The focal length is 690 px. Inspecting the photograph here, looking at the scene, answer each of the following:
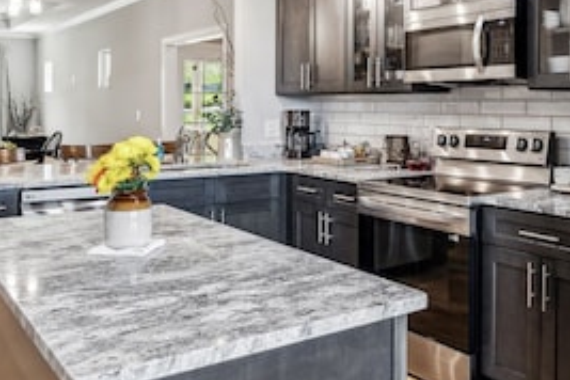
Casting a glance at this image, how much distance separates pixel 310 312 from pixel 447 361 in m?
1.95

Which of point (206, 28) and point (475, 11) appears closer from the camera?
point (475, 11)

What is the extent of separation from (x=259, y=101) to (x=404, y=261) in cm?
198

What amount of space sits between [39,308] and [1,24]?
1197 cm

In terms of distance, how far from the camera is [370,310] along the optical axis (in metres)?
1.30

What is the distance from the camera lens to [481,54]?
3.18 meters

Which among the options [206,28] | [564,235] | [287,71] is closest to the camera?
[564,235]

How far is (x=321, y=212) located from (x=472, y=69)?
116cm

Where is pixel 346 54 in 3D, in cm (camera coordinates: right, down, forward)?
(39, -84, 414)

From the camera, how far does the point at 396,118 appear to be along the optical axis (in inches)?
169

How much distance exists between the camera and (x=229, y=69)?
5.43 meters

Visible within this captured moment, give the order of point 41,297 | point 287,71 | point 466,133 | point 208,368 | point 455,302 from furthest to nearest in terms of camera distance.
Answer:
point 287,71, point 466,133, point 455,302, point 41,297, point 208,368

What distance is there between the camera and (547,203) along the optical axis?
2.61 meters

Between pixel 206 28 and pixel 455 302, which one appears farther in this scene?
pixel 206 28

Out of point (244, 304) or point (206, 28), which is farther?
point (206, 28)

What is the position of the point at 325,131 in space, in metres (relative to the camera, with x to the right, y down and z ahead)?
(0.30, -0.43, 4.91)

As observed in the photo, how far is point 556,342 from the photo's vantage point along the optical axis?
8.56ft

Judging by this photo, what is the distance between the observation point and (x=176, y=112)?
752cm

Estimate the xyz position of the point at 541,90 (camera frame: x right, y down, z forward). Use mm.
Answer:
(1224, -474, 3158)

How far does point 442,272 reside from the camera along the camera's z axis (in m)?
3.04

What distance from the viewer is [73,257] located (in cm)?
176

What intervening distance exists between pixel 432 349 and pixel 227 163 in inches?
71.9

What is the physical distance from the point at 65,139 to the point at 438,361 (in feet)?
30.8
